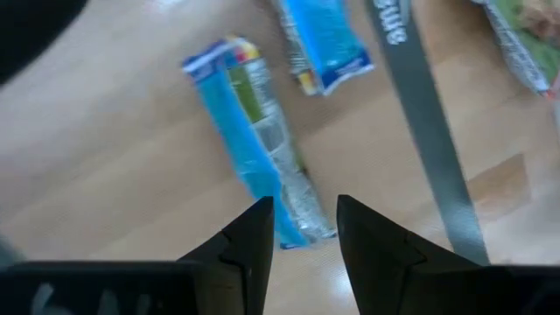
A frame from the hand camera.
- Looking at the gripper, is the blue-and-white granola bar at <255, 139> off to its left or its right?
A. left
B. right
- A. left
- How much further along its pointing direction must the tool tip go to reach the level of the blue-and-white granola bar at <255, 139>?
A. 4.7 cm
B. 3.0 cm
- A. 4.7 cm
